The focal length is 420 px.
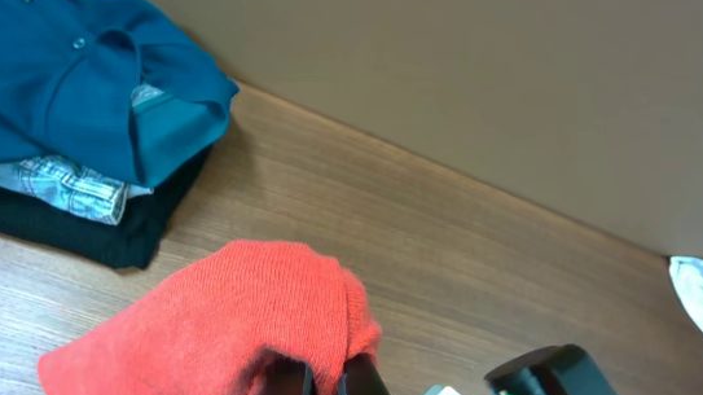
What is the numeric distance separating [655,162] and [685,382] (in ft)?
1.047

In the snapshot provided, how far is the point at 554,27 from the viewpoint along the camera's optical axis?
17.13 inches

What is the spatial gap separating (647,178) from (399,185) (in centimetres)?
33.7

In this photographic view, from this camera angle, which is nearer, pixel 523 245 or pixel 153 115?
pixel 153 115

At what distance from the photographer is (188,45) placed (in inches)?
16.81

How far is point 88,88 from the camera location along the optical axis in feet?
1.183

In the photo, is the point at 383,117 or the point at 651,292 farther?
the point at 651,292

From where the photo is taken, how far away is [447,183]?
62.4cm

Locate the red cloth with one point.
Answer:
(238, 319)

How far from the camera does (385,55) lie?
498mm

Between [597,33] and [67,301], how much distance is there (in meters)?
0.575

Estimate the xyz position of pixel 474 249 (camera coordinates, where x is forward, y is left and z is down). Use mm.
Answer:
(582, -167, 71)

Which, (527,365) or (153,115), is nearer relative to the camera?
(527,365)

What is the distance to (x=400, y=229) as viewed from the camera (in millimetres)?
553

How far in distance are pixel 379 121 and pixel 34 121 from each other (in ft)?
1.305

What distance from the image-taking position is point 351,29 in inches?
18.76

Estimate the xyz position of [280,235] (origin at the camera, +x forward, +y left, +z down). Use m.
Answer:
(0.485, 0.083, 0.044)

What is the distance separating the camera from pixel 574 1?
412mm
